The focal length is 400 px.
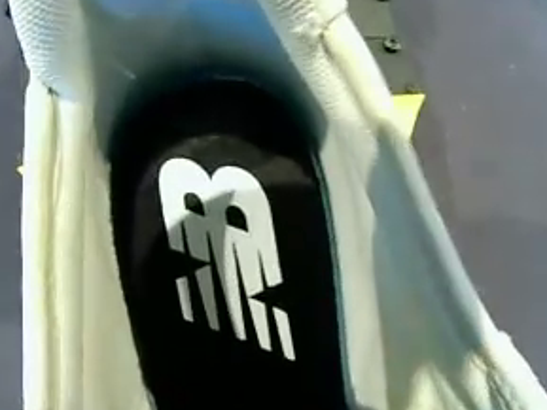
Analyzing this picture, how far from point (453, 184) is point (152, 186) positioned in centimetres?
11.4

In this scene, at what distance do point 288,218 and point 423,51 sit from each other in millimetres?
110

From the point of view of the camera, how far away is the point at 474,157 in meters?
0.15

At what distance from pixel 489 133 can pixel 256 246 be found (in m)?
0.12

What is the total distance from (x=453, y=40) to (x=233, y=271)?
0.477ft

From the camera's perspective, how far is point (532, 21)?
0.17 meters

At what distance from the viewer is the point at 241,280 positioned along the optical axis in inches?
4.18

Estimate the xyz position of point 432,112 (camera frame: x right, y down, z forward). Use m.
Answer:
(0.065, -0.041, 0.156)

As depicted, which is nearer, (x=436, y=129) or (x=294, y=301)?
(x=294, y=301)

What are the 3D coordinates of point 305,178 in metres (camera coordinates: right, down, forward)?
(0.009, -0.007, 0.108)

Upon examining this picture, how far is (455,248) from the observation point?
0.15 metres

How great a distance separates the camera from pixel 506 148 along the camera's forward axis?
154 mm

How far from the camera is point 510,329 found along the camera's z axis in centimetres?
14.1

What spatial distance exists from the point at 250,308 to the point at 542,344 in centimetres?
13.3

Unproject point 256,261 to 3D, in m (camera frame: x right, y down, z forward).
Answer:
(-0.005, 0.015, 0.107)

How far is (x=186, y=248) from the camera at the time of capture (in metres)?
0.11

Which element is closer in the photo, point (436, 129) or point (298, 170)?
point (298, 170)

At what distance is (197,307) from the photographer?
105 mm

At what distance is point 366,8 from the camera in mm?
116

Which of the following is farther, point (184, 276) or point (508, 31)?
point (508, 31)

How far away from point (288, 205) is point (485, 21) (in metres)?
0.15
